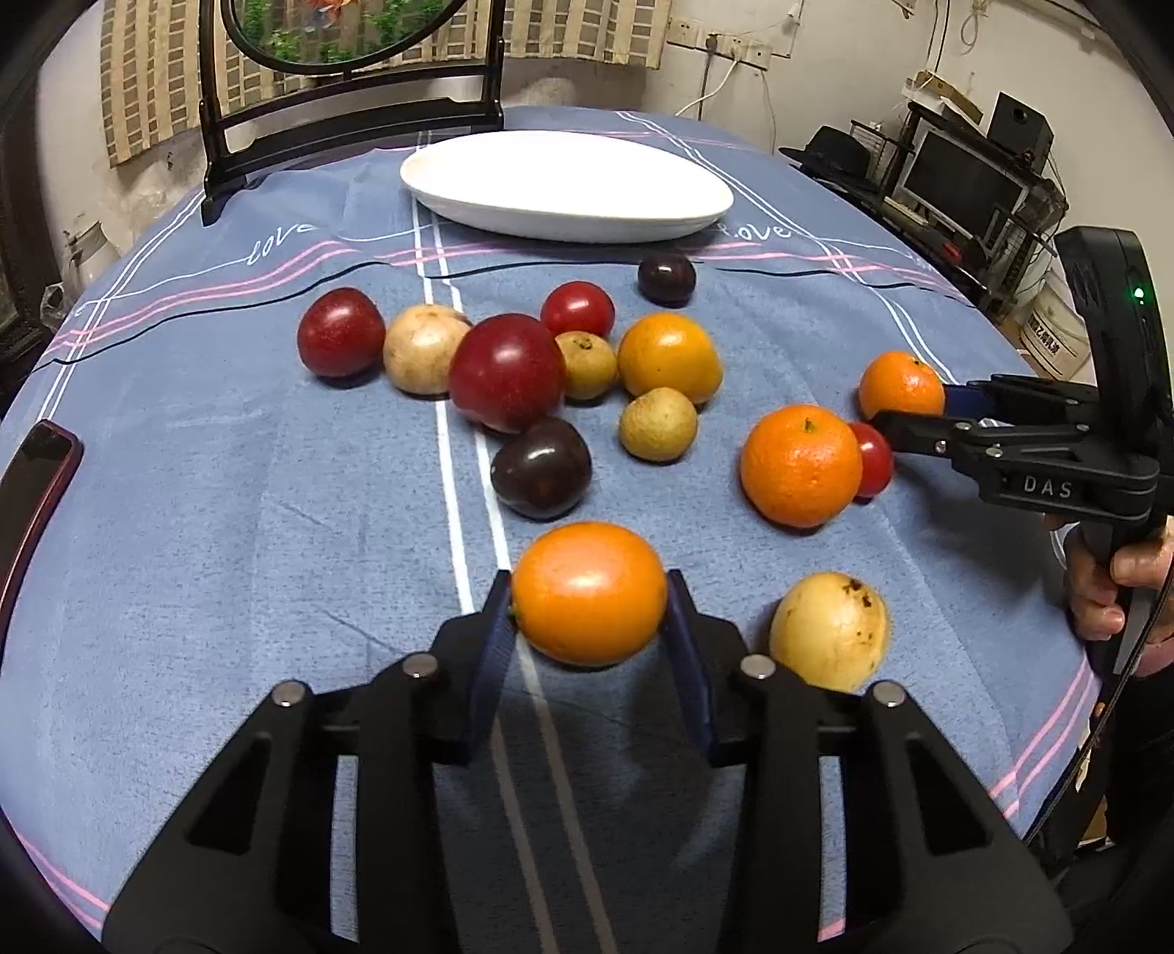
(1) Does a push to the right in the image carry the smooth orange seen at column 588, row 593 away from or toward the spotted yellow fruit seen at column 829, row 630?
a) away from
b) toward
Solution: b
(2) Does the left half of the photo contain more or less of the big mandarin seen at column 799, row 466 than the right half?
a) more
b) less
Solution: b
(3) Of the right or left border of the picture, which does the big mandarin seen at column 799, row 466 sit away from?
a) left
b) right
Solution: a
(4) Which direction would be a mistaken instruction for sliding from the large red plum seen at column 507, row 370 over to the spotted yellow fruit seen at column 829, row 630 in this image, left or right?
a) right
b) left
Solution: b
